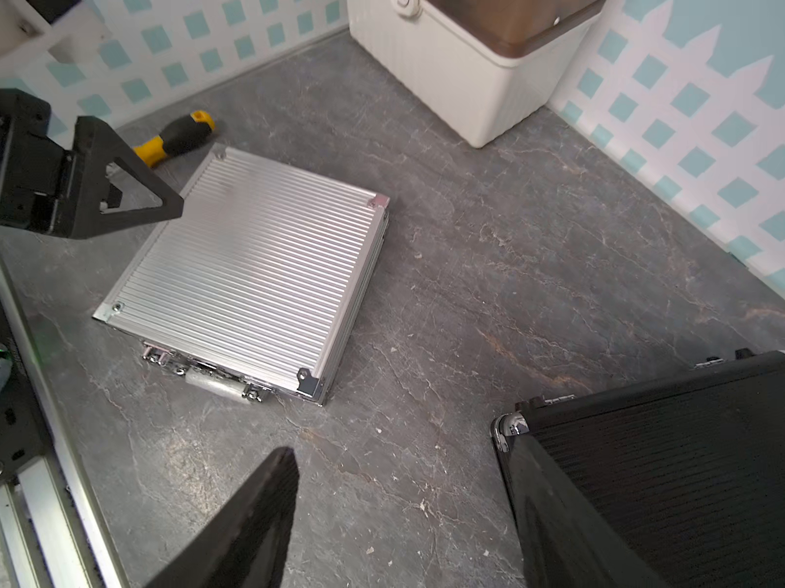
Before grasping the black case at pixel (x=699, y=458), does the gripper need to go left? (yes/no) No
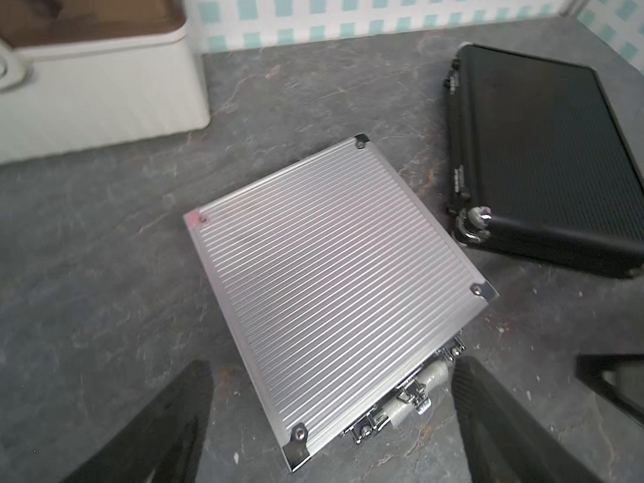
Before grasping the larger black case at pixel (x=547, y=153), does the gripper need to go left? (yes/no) No
